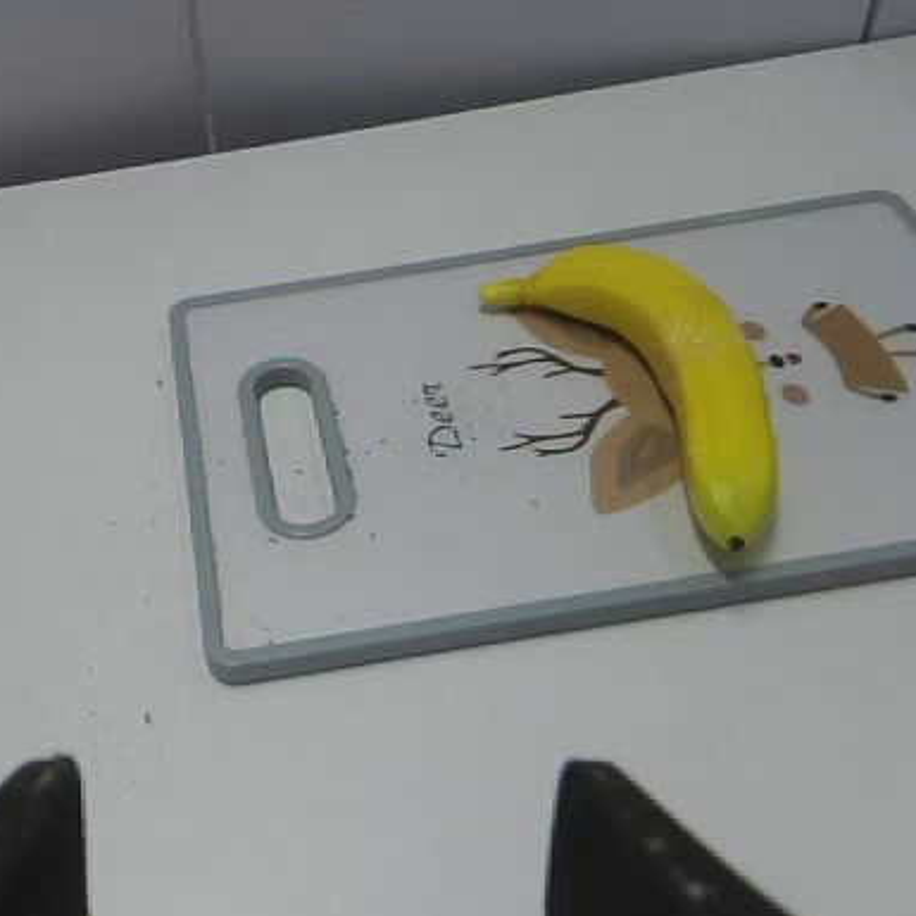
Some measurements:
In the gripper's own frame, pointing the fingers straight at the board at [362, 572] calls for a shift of 2.1 centimetres right and 9.3 centimetres down.
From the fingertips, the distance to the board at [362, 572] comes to 31.8 centimetres.
